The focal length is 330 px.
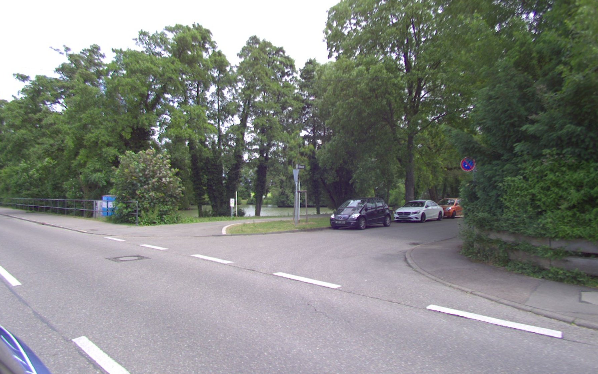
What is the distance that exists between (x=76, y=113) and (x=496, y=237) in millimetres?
26556

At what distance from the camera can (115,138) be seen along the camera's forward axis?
21679mm

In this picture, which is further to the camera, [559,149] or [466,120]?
[466,120]

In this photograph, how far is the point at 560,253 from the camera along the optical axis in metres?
6.11

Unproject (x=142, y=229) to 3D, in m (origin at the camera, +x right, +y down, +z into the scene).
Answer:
(-7.30, 1.89, 15.15)

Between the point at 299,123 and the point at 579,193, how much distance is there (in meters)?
35.9

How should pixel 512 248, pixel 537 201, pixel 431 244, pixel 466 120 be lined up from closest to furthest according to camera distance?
1. pixel 537 201
2. pixel 512 248
3. pixel 431 244
4. pixel 466 120

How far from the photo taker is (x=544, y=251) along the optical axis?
251 inches

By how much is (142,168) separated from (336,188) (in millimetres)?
27930

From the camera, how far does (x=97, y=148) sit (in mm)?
23397

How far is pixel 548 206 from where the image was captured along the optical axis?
6.58m

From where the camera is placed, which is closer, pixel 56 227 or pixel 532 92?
pixel 532 92

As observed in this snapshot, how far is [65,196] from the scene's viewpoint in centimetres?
2672

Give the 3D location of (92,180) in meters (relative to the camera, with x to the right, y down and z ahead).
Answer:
(-13.03, -0.40, 20.48)

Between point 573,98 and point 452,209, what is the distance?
2015cm

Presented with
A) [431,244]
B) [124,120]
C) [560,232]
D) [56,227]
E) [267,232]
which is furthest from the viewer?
[124,120]

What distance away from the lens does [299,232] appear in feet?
51.5

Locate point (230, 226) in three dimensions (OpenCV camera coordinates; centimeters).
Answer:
(-342, 191, 1633)

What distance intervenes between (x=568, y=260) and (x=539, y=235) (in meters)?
0.61

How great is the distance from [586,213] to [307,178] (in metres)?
39.9

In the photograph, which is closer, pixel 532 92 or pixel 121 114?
pixel 532 92

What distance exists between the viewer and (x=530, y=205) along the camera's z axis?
674cm

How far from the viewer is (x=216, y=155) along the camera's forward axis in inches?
1269
